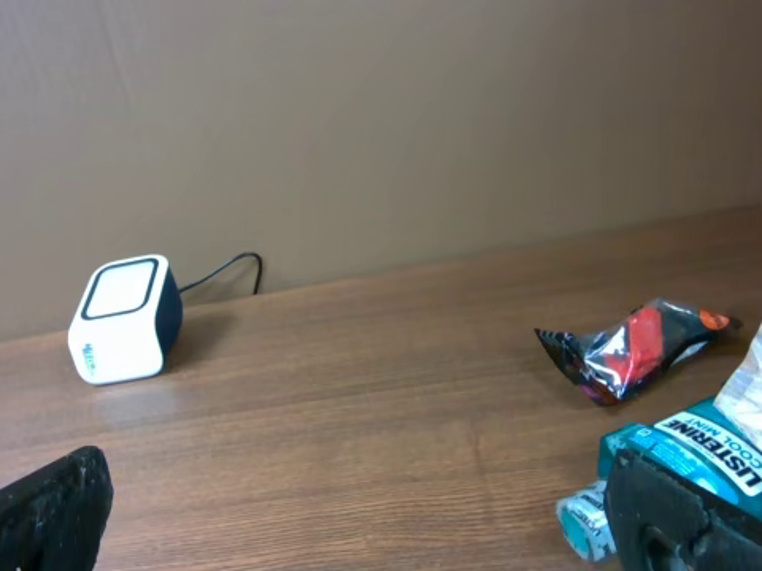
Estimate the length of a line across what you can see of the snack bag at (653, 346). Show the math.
Physical span ≈ 13.9 cm
Edge pixels: (561, 370), (738, 325)
Apparent span = √((738 − 561)² + (370 − 325)²) = 183 px
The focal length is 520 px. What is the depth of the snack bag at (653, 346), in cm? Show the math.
Distance from the camera = focal length × physical span ÷ apparent span = 520 × 13.9 ÷ 183 = 39.5 cm
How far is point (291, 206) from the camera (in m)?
0.615
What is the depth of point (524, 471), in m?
0.324
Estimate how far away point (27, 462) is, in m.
0.426
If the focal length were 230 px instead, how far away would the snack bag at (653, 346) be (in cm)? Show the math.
Distance from the camera = focal length × physical span ÷ apparent span = 230 × 13.9 ÷ 183 = 17.5 cm
